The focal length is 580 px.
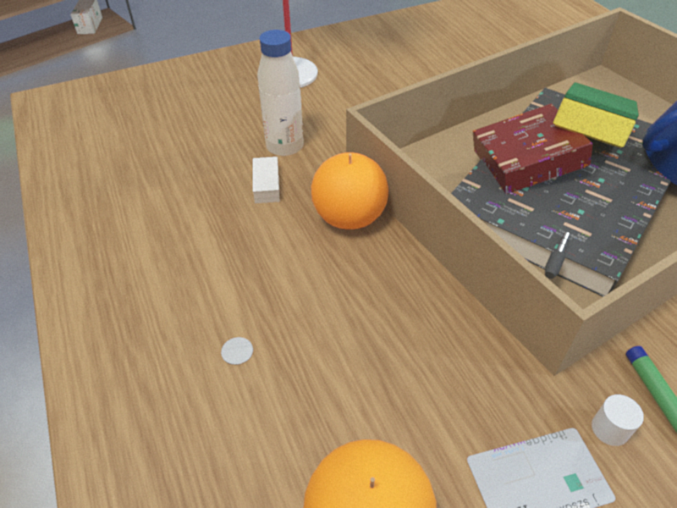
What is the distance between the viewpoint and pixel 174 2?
2351 millimetres

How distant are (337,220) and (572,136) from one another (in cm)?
23.6

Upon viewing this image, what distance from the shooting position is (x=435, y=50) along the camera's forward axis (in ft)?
2.587

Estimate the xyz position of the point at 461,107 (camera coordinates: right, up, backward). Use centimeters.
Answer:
(13.9, 16.5, -65.3)

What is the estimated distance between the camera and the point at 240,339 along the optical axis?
1.553 feet

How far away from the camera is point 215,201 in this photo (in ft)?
1.930

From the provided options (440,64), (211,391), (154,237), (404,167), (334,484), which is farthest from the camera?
(440,64)

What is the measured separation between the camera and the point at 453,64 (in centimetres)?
76.3

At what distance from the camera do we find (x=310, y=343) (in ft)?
1.552

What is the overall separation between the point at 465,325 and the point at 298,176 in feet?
0.798

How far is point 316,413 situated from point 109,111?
471 millimetres

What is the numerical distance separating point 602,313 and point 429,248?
6.69 inches

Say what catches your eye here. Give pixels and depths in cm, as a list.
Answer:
- box [531, 149]: 54.5 cm
- block [266, 180]: 58.4 cm
- bottle [280, 94]: 58.0 cm
- card [541, 474]: 39.9 cm

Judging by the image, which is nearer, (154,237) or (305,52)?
(154,237)

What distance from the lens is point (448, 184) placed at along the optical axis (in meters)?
0.599

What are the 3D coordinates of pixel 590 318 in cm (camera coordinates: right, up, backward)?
(17.5, -4.5, -40.2)

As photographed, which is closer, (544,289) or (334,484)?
(334,484)

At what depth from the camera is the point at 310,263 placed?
531mm
